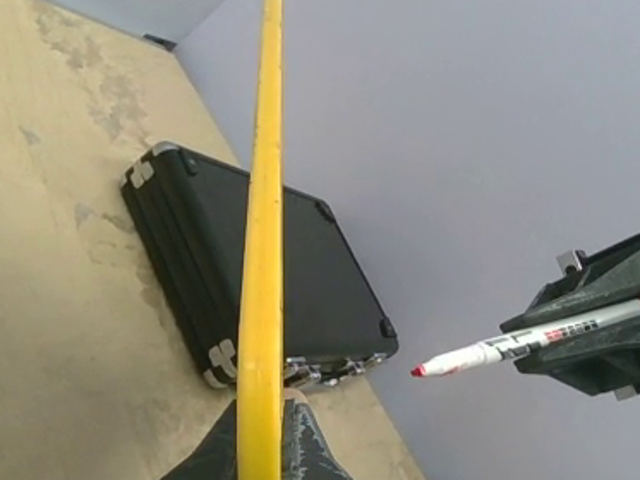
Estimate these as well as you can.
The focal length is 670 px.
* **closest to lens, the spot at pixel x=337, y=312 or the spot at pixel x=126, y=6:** the spot at pixel x=337, y=312
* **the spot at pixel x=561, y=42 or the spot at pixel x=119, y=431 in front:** the spot at pixel x=119, y=431
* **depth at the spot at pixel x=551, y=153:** 73.5 cm
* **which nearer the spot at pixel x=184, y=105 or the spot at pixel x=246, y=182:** the spot at pixel x=246, y=182
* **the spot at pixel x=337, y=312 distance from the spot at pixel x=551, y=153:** 29.8 cm
